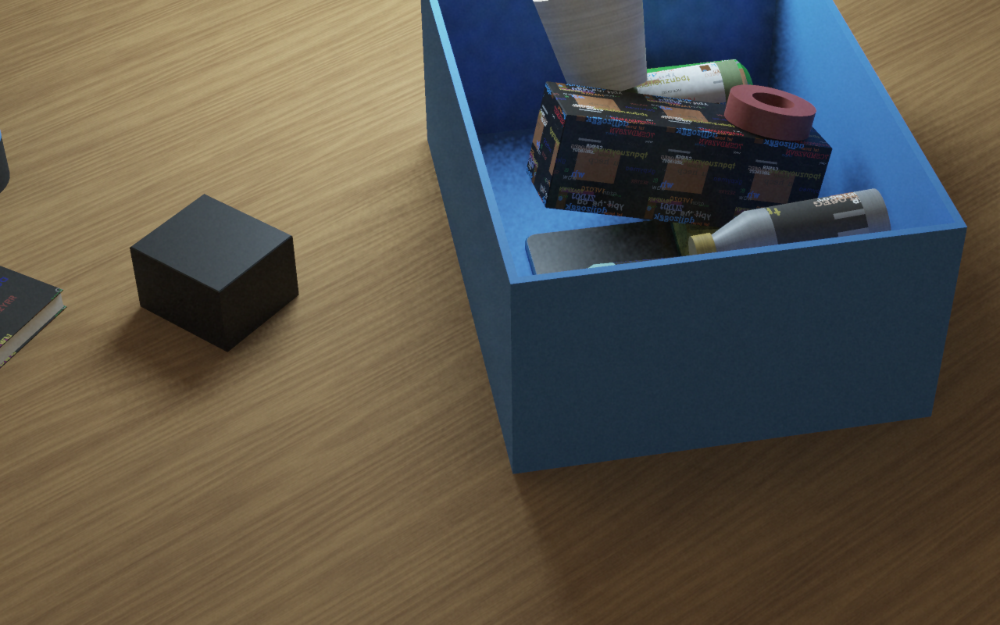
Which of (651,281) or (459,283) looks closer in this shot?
(651,281)

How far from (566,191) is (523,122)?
0.25 m

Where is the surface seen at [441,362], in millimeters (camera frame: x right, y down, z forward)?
(-43, 36, 1375)

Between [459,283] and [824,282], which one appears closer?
[824,282]

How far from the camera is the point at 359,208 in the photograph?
4.968 feet

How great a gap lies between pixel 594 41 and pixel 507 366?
0.28 m

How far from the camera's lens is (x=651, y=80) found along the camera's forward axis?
1445 mm

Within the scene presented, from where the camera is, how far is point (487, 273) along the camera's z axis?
1.28 metres

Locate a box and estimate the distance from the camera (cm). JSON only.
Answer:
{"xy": [662, 158], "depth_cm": 134.7}

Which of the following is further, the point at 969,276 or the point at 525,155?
the point at 525,155

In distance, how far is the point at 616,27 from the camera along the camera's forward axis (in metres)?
1.38

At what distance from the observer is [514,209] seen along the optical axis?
59.29 inches

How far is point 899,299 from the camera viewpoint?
4.085 ft

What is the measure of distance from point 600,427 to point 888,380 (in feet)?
0.67

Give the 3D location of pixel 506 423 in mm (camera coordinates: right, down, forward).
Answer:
(5, 76, 1286)

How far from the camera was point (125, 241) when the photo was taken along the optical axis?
1.49 metres

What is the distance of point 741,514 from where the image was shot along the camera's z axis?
1.26 meters

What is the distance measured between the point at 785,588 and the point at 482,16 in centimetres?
55.1
